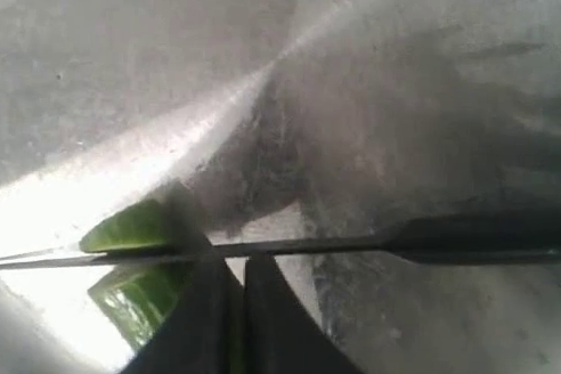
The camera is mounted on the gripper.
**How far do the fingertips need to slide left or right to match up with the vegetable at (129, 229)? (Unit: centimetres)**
2.6 cm left

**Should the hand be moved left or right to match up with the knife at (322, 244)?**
right

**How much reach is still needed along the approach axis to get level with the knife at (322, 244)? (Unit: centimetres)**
approx. 4.2 cm

